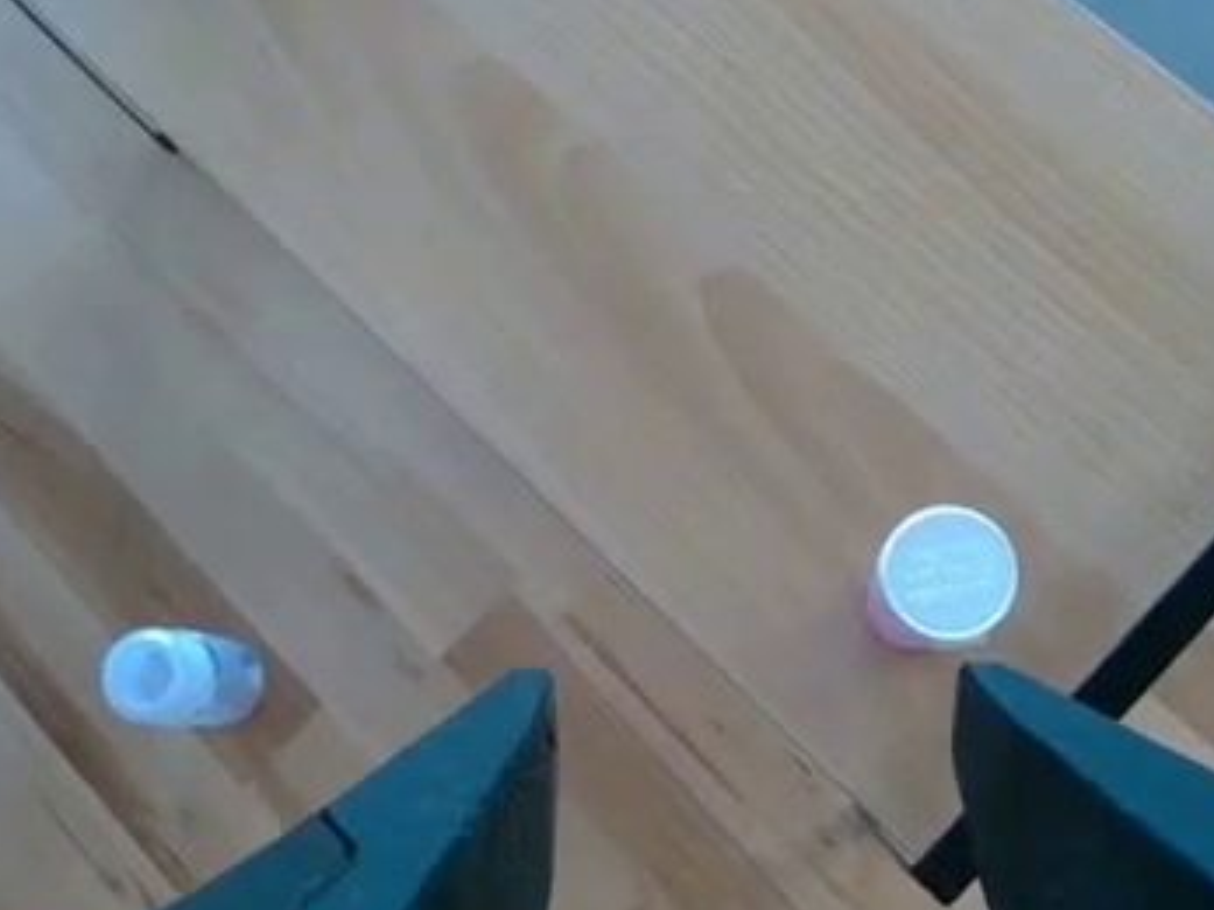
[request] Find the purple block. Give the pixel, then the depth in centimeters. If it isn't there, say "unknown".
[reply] unknown
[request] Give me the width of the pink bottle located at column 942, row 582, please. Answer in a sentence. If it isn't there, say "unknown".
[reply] The real width of the pink bottle located at column 942, row 582 is roughly 2.9 centimetres.
